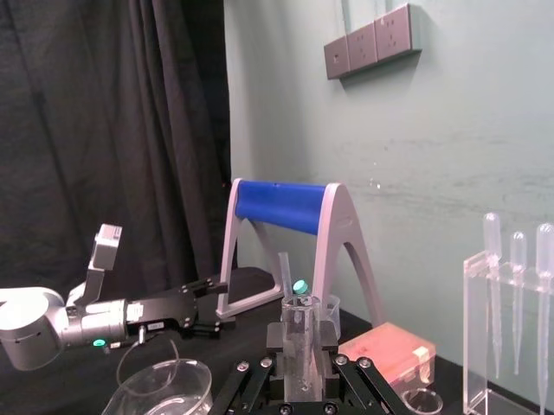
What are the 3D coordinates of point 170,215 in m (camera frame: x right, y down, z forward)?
(-0.365, 0.009, 1.135)

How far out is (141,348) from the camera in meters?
0.62

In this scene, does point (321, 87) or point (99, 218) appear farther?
point (99, 218)

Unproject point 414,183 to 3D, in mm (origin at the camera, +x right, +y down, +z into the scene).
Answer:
(309, -68, 786)

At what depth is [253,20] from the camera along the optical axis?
3.968 ft

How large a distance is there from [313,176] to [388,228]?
0.32 meters

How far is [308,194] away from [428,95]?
411 millimetres

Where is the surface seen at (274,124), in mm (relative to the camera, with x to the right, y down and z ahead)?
(-20, -318, 1230)

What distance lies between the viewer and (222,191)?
42.44 inches

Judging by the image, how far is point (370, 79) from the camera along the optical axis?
0.83 m

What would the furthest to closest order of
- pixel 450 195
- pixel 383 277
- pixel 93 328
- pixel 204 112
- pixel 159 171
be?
pixel 159 171 > pixel 204 112 > pixel 383 277 > pixel 450 195 > pixel 93 328

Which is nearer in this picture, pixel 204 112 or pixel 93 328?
pixel 93 328

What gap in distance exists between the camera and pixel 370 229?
0.94 meters

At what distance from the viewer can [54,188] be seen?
45.22 inches

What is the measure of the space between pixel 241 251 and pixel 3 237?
2.884ft

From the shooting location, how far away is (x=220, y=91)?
49.68 inches

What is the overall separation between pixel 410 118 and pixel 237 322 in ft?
1.89

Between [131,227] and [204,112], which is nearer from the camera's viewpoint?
[204,112]

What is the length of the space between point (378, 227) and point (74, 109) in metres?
1.05

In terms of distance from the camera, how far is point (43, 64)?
1.08 meters

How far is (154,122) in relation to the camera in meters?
1.11

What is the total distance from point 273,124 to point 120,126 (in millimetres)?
535

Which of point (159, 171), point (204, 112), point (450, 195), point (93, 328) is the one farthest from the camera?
point (159, 171)
